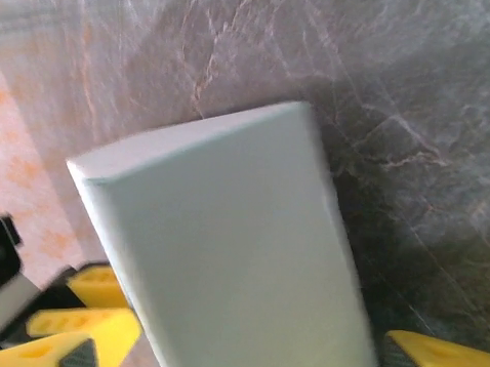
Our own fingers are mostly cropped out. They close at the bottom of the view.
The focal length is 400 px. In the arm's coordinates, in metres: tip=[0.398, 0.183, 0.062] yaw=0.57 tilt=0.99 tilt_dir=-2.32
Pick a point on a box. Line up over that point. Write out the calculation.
Box: pixel (242, 284)
Spot straight below the gripper: (237, 349)
Offset right in the picture ≈ -0.003 m
Offset up in the picture ≈ 0.019 m
Picture right, in the arm's axes = (cos(yaw), sin(yaw)) = (cos(0.57), sin(0.57)) = (0.842, 0.540)
Picture up, in the arm's axes = (-sin(yaw), cos(yaw)) = (-0.540, 0.842)
Move = offset right × picture right + offset up × picture up = -0.003 × (0.842, 0.540) + 0.019 × (-0.540, 0.842) = (-0.013, 0.014) m
Goal = tip + move = (0.398, 0.183) + (-0.013, 0.014) = (0.385, 0.197) m
Distance to move = √((-0.013)² + 0.014²) = 0.019 m
Lined up before the move (within 0.02 m)? 0.019 < 0.02, so yes
